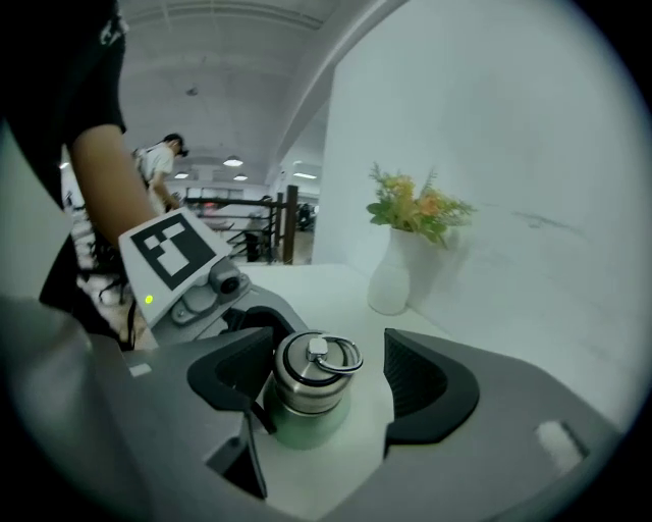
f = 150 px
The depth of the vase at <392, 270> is 32.8 centimeters.
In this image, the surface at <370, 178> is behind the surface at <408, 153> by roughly 15.4 centimeters.
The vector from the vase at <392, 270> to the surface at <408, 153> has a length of 34.6 centimeters.
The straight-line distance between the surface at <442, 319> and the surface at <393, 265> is 18.5 centimeters.
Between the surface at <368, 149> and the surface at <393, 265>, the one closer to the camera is the surface at <393, 265>.
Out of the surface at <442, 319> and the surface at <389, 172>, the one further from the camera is the surface at <389, 172>.
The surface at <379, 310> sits 34.9 centimeters from the camera.
